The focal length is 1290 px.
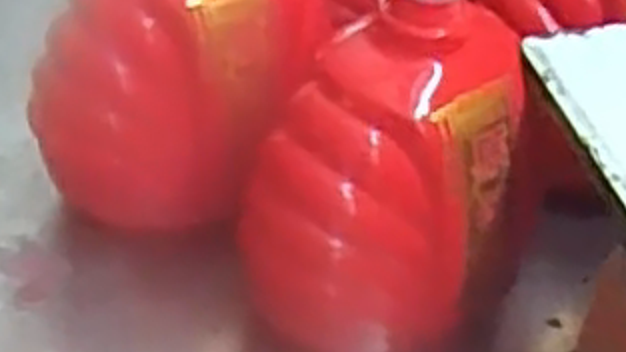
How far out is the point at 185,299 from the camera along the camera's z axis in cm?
52.0

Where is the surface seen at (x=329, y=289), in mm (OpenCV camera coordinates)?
(6, 41, 473)

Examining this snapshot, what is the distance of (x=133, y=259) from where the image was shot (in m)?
0.534

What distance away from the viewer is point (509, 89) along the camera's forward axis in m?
0.464

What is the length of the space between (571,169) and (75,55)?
0.753 ft

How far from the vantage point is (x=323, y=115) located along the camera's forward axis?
0.455 metres

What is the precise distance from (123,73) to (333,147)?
100 millimetres

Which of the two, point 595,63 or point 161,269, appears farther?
point 161,269

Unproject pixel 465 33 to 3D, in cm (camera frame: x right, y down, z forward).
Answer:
(5.3, -5.0, 45.2)

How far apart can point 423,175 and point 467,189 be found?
0.016 m

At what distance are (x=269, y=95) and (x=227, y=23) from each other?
0.037 meters

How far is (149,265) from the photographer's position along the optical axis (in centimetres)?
53.1

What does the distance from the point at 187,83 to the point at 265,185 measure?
0.064 meters

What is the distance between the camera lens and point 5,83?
24.21 inches

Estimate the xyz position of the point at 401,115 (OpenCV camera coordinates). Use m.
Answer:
(0.030, -0.021, 0.446)

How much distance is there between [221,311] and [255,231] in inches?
2.13

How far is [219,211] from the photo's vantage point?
53.8cm

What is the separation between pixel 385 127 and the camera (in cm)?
44.7

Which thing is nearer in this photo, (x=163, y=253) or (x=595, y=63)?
(x=595, y=63)

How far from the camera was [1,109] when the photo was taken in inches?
23.56
